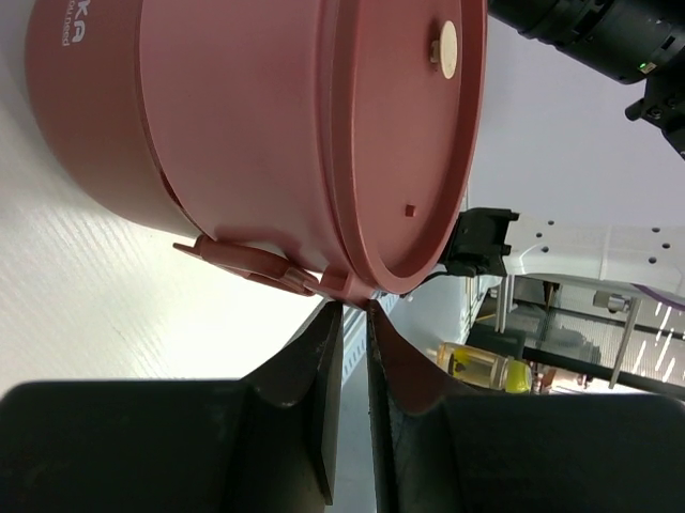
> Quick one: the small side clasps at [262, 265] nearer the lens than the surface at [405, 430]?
Nope
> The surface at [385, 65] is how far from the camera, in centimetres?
13 centimetres
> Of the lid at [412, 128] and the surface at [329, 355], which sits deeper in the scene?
The lid at [412, 128]
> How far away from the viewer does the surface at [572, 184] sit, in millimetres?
762 millimetres
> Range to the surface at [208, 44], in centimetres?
11 centimetres
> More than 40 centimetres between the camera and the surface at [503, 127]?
Yep
